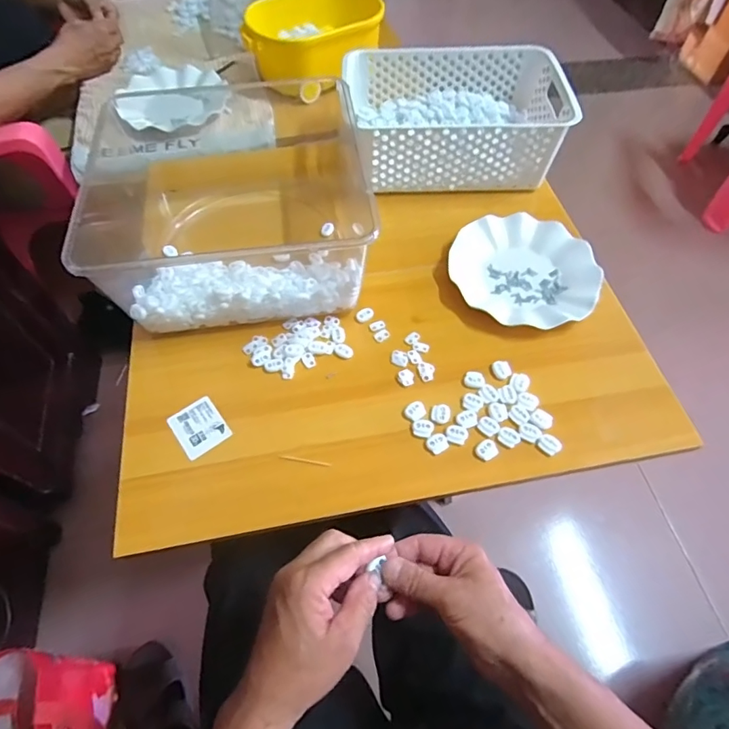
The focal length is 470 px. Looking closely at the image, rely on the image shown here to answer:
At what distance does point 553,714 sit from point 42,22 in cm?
128.1

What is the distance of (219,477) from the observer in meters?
0.48

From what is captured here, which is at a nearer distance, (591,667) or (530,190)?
(530,190)

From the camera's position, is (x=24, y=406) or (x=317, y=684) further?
(x=24, y=406)

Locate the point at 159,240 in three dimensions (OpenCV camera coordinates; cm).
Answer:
(-28.2, -17.1, 65.2)

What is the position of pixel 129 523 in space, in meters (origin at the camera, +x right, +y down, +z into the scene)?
(-0.222, 0.150, 0.448)

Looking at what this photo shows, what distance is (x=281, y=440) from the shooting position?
19.85 inches

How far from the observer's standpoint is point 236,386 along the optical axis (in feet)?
1.75

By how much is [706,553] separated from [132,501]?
136.4cm

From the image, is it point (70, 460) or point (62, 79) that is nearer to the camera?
point (62, 79)

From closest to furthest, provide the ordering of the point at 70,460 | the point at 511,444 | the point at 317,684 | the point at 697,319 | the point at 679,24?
the point at 317,684 < the point at 511,444 < the point at 70,460 < the point at 697,319 < the point at 679,24

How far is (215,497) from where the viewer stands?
47.2cm

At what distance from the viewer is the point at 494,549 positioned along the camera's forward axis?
1.08 m

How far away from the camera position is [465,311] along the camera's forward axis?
1.888 ft

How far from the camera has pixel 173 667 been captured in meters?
0.78

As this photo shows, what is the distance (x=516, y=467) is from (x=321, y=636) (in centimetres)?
25.6

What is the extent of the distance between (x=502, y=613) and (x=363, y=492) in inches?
7.00

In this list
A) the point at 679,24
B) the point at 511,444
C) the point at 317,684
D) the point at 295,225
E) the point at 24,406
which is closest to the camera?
the point at 317,684

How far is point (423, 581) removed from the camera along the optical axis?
1.204ft

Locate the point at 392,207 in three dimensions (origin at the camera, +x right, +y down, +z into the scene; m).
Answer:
(0.041, -0.231, 0.698)

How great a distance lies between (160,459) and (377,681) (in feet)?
1.14

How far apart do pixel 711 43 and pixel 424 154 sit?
71.16 inches

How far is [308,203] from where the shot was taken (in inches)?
26.99
